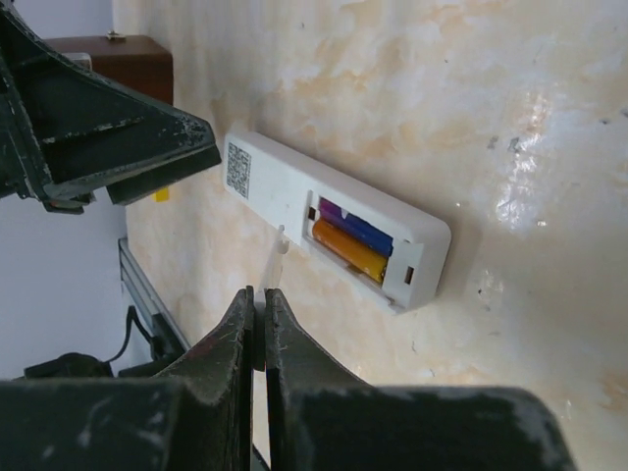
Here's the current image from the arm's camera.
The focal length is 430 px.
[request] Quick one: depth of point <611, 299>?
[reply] 11.9 cm
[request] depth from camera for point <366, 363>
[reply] 20.4 cm
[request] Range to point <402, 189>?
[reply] 17.1 cm
